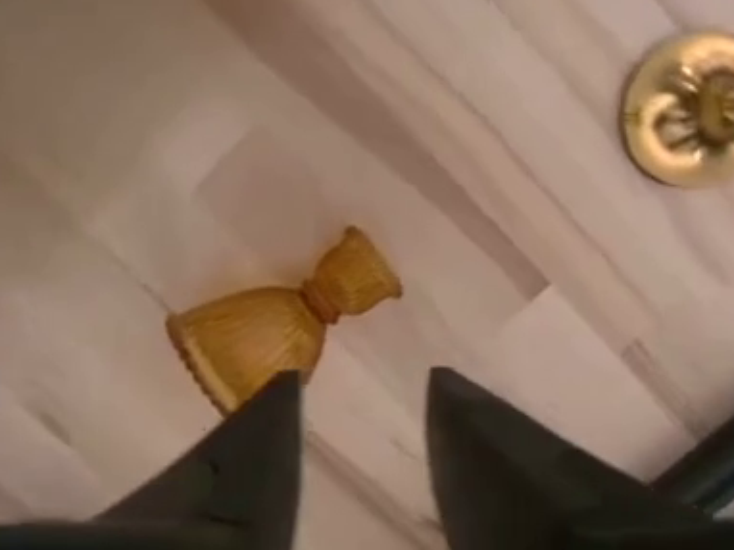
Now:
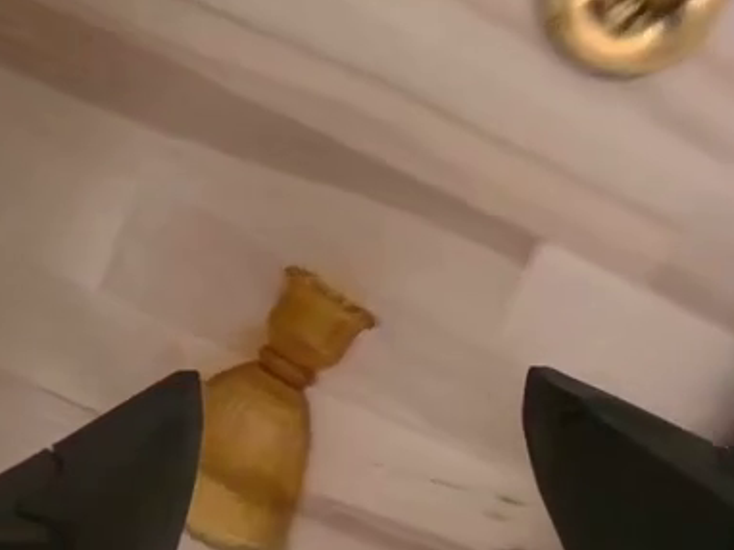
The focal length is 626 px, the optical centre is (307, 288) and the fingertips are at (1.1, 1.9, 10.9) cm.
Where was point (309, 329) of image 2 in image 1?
[348, 279]
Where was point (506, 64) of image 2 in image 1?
[577, 136]
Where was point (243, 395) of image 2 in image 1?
[277, 312]
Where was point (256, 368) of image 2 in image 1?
[295, 294]
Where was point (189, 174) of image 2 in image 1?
[295, 123]
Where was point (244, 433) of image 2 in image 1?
[263, 345]
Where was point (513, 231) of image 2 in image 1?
[531, 270]
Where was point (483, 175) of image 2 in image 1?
[525, 216]
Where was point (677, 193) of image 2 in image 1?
[668, 289]
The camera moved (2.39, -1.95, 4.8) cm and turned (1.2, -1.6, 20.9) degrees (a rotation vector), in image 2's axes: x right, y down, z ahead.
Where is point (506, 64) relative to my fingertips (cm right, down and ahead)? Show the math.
Match in image 1: (577, 136)
Lens distortion: small, but there's too little parallax to triangulate reliably
Estimated depth ≈ 23.5 cm
Right of the camera = (x - centre x) × depth / focal length = (506 - 307) × 23.5 / 626 = 7.5 cm
Down from the camera = (y - centre y) × depth / focal length = (64 - 288) × 23.5 / 626 = -8.4 cm
From the fingertips = (right, down, depth) - fingertips = (7.5, -8.4, 23.5) - (1.1, 1.9, 10.9) = (6.4, -10.3, 12.6) cm
Would closing now pinch that exact spot? no
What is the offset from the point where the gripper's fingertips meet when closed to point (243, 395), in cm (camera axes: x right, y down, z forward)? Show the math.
Match in image 1: (277, 312)
Lens distortion: small
Without the rotation = (277, 312) rotated by (-1.2, 1.6, -20.9) degrees = (307, 331)
Shift in x = 307 - 243 = 64 px
Pixels from centre = 307 - 307 = 0 px
Depth = (focal length × move right - pixels from centre × move ahead) / shift = (626 × 2.39 - 0 × 4.8) / 64 = (1496.14 - 0) / 64 = 1496.14 / 64 = 23.4 cm
Right of the camera = (x - centre x) × depth / focal length = (243 - 307) × 23.4 / 626 = -2.4 cm
Down from the camera = (y - centre y) × depth / focal length = (395 - 288) × 23.4 / 626 = 4.0 cm
From the fingertips = (right, down, depth) - fingertips = (-2.4, 4.0, 23.4) - (1.1, 1.9, 10.9) = (-3.5, 2.1, 12.5) cm
Would closing now pinch that exact spot? no
